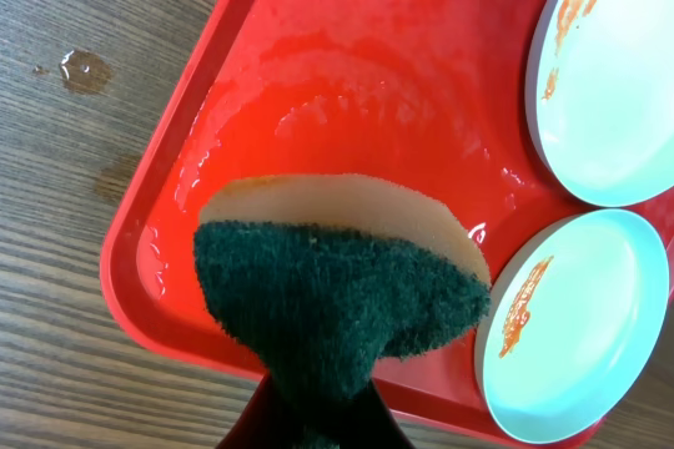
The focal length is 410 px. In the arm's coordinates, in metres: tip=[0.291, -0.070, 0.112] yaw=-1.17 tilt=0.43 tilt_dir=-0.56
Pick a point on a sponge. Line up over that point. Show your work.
Sponge: pixel (338, 287)
Where the gripper would land: (233, 241)
Offset right in the picture ≈ -0.004 m
Offset up in the picture ≈ 0.029 m, after correcting for the viewing angle (in raw pixels, the point is below the landing spot)
Picture right, in the arm's axes = (cos(yaw), sin(yaw)) = (cos(-1.17), sin(-1.17)) = (0.390, -0.921)
Picture up, in the arm's axes = (-sin(yaw), cos(yaw)) = (0.921, 0.390)
Move = offset right * picture right + offset up * picture up = -0.004 * (0.390, -0.921) + 0.029 * (0.921, 0.390) = (0.025, 0.015) m
Target = tip + move = (0.291, -0.070) + (0.025, 0.015) = (0.316, -0.055) m
Length of the move = sqrt(0.025^2 + 0.015^2) = 0.029 m
Lined up already (within 0.02 m)? 0.029 >= 0.02, so no
